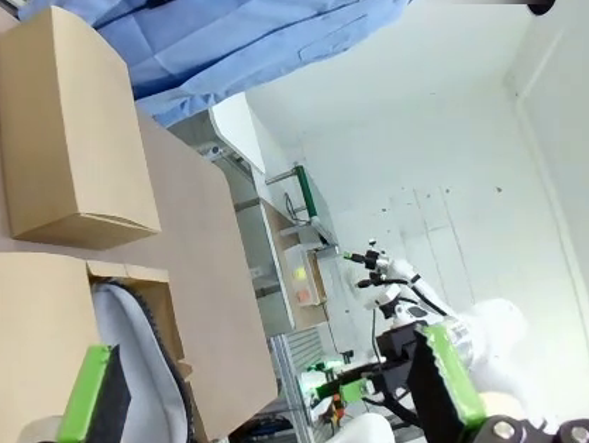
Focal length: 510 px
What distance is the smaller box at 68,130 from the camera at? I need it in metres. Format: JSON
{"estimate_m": 0.45}
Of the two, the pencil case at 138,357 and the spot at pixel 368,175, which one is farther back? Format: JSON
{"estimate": "spot at pixel 368,175"}
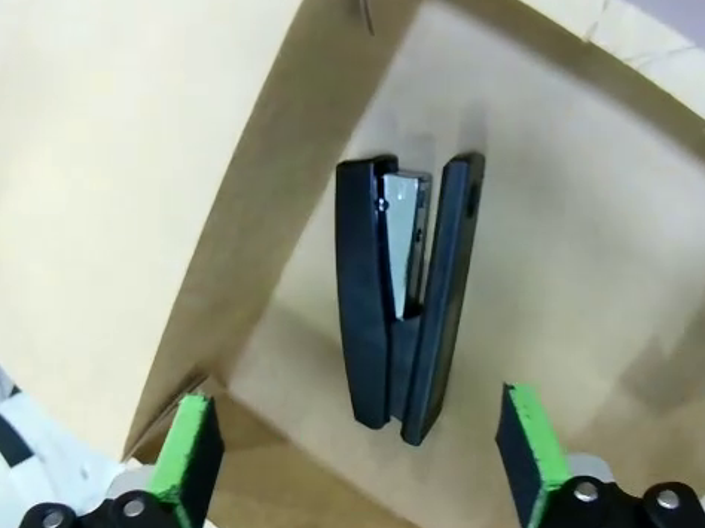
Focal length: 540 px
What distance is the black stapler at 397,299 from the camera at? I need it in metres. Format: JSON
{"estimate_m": 0.21}
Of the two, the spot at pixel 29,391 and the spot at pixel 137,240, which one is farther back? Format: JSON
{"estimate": "spot at pixel 29,391"}
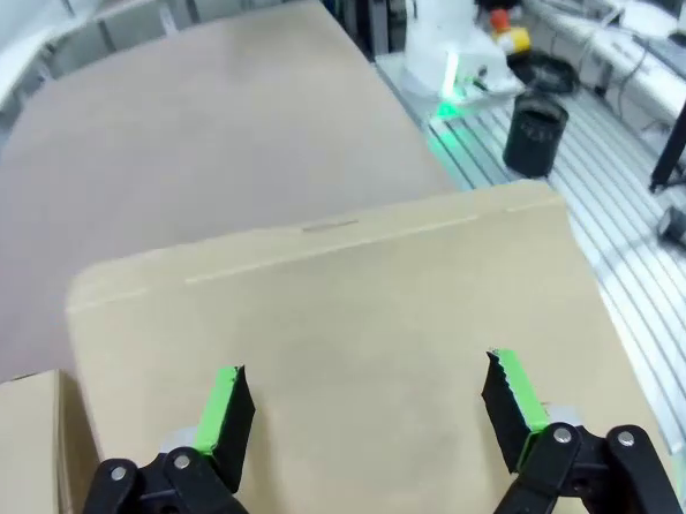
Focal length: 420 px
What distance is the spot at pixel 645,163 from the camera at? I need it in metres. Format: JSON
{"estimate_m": 0.58}
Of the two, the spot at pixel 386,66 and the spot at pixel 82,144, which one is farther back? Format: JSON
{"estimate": "spot at pixel 386,66"}
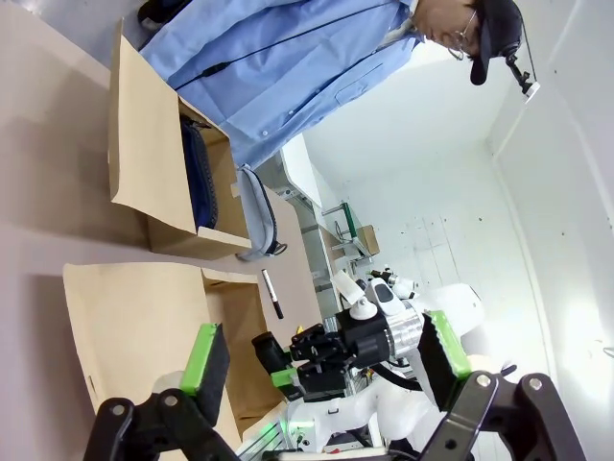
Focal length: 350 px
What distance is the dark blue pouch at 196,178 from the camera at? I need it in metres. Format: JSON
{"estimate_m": 0.55}
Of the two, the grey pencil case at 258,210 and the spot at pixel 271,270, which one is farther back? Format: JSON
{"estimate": "spot at pixel 271,270"}
